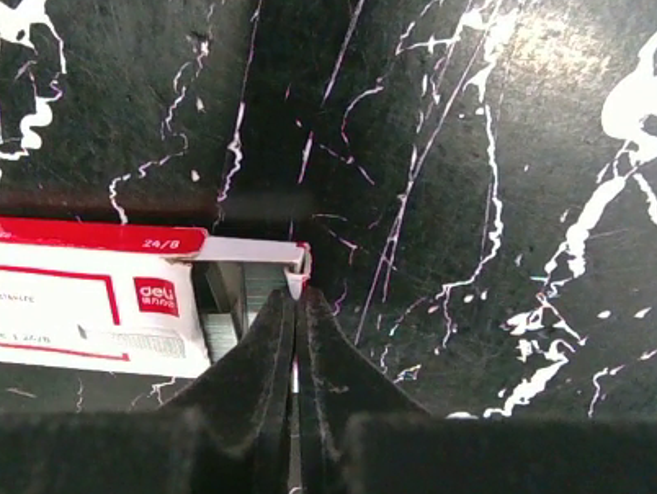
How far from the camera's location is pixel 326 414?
0.260ft

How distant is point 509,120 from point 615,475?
0.331 feet

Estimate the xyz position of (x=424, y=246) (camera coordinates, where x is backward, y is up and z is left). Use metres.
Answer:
(-0.145, 0.000, -0.021)

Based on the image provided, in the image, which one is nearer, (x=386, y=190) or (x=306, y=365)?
(x=306, y=365)

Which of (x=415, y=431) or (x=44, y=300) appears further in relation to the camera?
(x=44, y=300)

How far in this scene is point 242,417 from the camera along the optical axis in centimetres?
7.7

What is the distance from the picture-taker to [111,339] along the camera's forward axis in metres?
0.15

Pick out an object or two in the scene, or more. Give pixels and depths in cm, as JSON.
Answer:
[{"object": "inner tray", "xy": [232, 290], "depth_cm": 14.6}]

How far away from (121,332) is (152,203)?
0.107 ft

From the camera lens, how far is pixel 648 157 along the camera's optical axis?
0.418 ft

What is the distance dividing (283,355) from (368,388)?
0.02 metres

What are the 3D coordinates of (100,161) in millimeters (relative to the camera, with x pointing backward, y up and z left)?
(-138, 19, 50)

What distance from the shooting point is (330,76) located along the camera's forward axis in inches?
4.80

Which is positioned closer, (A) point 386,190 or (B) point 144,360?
(A) point 386,190

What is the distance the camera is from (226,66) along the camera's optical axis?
0.12m

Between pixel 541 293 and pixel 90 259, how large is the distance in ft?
0.34

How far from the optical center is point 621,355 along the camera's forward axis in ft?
0.53

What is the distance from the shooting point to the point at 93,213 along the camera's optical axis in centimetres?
14.7
